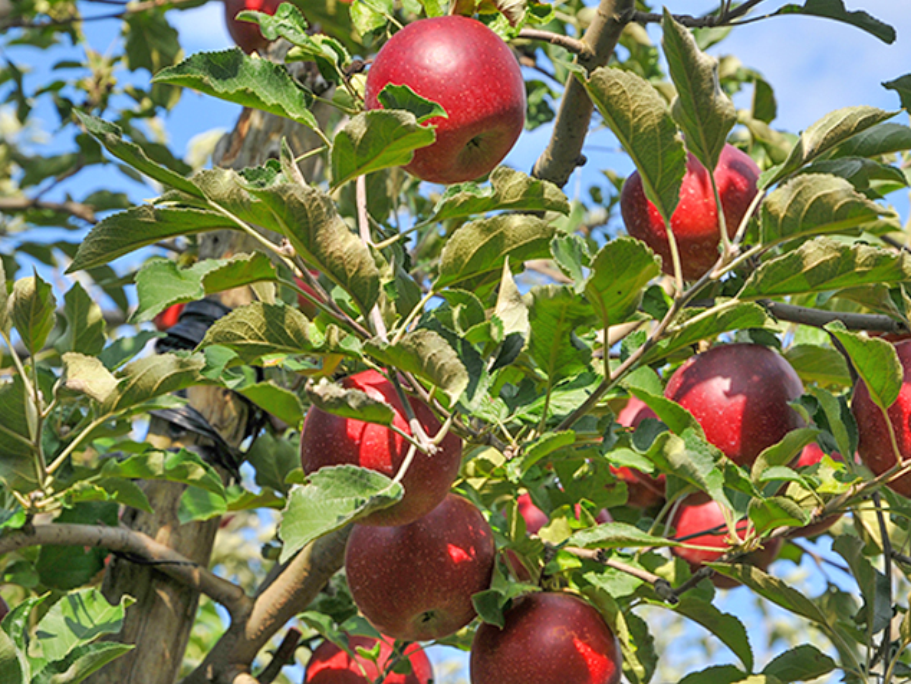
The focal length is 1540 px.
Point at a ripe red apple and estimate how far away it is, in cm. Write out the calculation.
Location: (459, 89)
Opposite edges: (420, 20), (490, 170)
Size in pixels = √((490 − 420)² + (170 − 20)²) = 166 px
True size ≈ 8.3 cm
Distance from the camera = focal length × true size ÷ size in pixels = 1540 × 8.3 ÷ 166 = 77.0 cm
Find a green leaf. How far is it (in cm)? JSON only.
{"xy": [832, 269], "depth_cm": 68.6}
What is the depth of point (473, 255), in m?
0.721
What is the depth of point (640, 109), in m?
0.677
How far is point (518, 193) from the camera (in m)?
0.736
